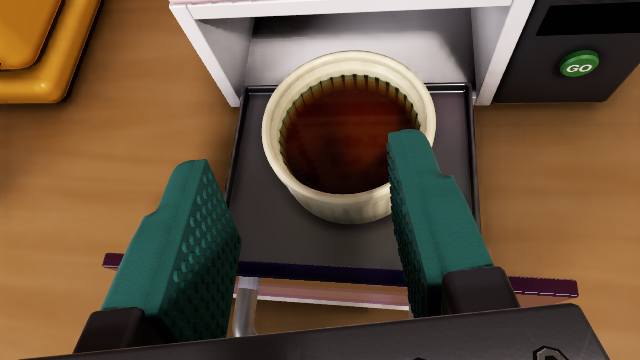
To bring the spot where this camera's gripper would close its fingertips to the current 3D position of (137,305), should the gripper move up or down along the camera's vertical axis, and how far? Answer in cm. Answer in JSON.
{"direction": "down", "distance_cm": 2.2}

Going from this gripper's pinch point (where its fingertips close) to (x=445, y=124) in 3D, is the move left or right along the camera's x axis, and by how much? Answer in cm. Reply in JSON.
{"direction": "right", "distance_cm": 8.2}

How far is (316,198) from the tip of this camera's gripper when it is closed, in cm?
6.6

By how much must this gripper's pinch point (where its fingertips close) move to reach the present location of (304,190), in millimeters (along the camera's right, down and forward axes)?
(-3, 1, 67)

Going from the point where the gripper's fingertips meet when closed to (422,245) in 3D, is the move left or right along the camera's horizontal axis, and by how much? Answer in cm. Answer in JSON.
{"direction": "right", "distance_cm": 2.5}

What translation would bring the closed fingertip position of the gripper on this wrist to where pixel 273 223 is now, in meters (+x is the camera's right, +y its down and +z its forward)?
(-0.024, 0.022, 0.114)

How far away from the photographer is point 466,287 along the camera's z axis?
73 mm

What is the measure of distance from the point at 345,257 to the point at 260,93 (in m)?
0.128

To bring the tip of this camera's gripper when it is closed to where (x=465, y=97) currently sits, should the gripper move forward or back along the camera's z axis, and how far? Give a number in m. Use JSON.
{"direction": "forward", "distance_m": 0.127}

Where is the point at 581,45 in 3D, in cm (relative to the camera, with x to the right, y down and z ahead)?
(13.6, -7.0, 21.3)

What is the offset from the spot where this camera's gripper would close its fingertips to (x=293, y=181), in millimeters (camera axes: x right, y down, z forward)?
(-9, -3, 70)

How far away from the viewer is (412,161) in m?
0.104

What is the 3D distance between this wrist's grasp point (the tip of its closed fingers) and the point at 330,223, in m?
0.111

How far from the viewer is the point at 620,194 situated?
241 mm

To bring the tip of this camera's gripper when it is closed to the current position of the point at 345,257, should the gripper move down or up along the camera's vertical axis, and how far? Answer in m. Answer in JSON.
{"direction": "down", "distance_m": 0.040}

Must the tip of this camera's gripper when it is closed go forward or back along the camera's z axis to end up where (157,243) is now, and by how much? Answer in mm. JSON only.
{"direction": "back", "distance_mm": 36}

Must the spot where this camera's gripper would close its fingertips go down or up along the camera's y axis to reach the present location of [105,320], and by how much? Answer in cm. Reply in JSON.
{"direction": "down", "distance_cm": 2.4}

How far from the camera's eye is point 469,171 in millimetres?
239

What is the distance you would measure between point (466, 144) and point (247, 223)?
0.140 meters
